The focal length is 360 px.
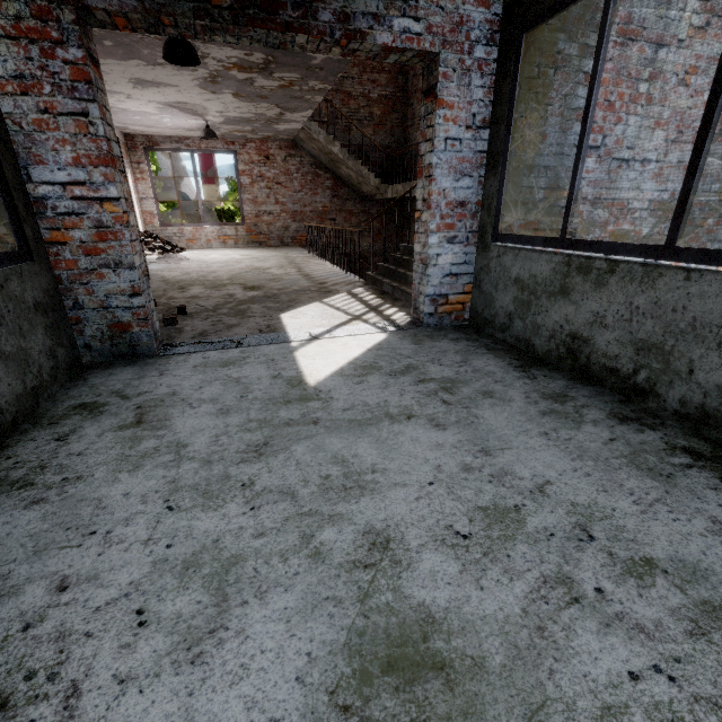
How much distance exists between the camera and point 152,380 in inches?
99.3

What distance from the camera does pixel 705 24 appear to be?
3367 mm

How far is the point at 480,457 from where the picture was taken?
1707 millimetres

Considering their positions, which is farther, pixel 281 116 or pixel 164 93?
pixel 281 116

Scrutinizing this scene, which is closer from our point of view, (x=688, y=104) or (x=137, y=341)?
(x=137, y=341)

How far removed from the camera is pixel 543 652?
3.12 ft

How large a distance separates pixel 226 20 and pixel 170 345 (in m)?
2.36

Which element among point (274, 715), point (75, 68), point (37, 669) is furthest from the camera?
point (75, 68)

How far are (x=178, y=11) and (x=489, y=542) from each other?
3383 millimetres

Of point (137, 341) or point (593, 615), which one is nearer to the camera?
point (593, 615)

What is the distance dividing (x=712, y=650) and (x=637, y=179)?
4.33m

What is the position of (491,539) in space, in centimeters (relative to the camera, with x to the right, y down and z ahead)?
(46, 63, 128)

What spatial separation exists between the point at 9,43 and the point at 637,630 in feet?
13.0

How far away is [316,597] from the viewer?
1.09 meters

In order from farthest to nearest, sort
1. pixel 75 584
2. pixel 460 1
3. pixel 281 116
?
pixel 281 116 → pixel 460 1 → pixel 75 584

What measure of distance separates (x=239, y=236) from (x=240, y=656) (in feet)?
41.9

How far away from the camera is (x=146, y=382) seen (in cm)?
249

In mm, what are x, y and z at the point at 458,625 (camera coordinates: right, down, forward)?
(274, 743, 1014)

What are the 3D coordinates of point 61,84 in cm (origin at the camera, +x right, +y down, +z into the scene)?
(-184, -170, 221)

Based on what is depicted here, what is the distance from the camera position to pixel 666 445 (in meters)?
1.79

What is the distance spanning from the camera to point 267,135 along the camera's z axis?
35.2 ft

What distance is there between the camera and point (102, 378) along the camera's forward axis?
2.56 meters

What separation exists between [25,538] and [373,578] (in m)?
1.26
